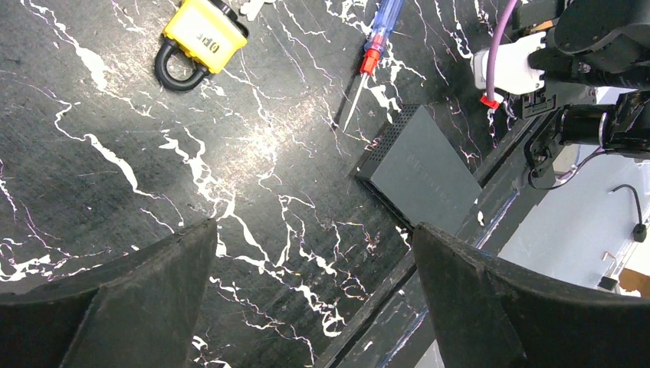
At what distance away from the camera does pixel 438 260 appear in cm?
12.0

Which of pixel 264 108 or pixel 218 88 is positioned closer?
pixel 218 88

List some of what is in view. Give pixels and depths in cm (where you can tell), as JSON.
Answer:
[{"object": "screwdriver", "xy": [375, 54], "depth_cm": 31.5}, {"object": "key", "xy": [251, 8]}]

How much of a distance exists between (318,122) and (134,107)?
0.505 ft

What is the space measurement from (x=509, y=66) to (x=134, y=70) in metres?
0.357

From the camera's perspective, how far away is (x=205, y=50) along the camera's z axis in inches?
9.09

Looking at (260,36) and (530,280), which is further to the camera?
(260,36)

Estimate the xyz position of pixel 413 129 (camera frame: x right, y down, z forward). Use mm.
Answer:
(99, -60, 346)

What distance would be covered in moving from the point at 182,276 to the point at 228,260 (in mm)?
189

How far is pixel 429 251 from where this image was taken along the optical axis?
129 millimetres

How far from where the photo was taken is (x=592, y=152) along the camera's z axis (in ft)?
2.015

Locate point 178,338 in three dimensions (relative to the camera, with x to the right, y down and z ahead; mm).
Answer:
(-47, 51, 110)

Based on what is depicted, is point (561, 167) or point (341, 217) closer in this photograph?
point (341, 217)

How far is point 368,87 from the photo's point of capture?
33.7 centimetres

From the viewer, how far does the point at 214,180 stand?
0.276m

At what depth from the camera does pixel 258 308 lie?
32.0 cm

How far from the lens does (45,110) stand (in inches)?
8.39

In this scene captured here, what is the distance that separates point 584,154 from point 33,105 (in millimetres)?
776
